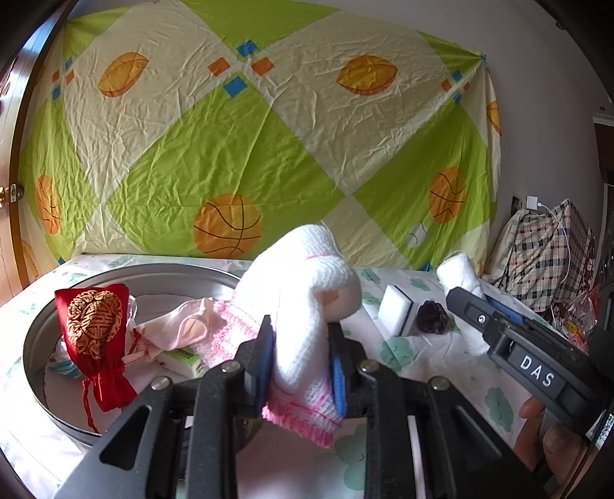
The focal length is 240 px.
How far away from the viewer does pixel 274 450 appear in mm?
138

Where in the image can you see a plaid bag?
[545,261]

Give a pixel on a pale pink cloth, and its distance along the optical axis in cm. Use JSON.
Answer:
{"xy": [184, 330], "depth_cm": 17.4}

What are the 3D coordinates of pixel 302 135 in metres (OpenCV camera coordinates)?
(0.004, -0.251, 0.414)

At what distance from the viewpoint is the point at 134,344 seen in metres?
0.169

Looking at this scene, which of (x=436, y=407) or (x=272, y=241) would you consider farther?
(x=272, y=241)

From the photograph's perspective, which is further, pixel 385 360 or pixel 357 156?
pixel 357 156

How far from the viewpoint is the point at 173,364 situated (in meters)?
0.181

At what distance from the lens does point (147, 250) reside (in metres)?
0.460

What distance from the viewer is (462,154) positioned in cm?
47.9

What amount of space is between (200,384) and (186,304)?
0.185 m

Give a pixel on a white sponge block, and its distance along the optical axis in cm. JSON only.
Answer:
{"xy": [397, 315], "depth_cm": 29.8}

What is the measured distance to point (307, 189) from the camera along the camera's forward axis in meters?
0.461

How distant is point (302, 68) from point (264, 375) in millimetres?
523

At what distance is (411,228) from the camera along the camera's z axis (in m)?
0.547

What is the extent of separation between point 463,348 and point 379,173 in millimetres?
390

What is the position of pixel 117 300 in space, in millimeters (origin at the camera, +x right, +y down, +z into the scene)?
(-170, 35, 168)

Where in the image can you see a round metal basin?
(46, 338)

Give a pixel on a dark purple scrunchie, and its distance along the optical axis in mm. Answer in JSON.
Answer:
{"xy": [433, 317], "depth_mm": 308}

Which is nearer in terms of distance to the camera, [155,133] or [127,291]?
[127,291]

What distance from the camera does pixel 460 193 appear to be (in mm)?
522

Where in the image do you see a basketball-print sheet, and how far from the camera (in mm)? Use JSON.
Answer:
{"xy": [250, 154], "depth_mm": 411}

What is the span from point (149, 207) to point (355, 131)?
1.520 ft
